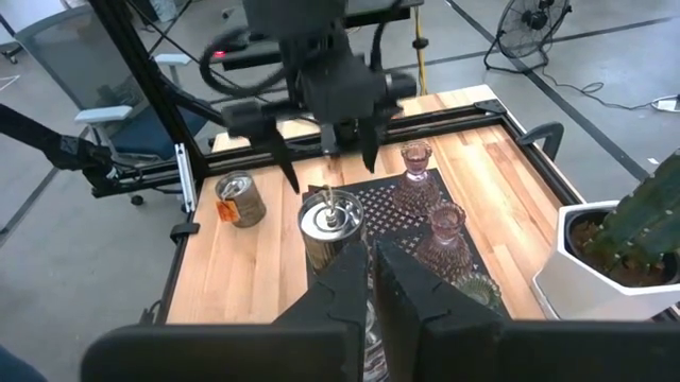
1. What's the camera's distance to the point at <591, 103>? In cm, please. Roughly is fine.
217cm.
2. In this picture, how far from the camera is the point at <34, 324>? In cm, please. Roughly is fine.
165cm.
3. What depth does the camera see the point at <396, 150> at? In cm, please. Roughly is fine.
81cm.
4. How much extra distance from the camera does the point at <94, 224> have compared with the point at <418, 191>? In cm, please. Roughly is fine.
162cm.
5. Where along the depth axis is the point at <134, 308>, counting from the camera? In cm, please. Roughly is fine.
161cm.
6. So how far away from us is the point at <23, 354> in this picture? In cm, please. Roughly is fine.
154cm.
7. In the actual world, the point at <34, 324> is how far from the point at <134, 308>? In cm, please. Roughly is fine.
51cm.
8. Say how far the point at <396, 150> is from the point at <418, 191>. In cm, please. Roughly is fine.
34cm.
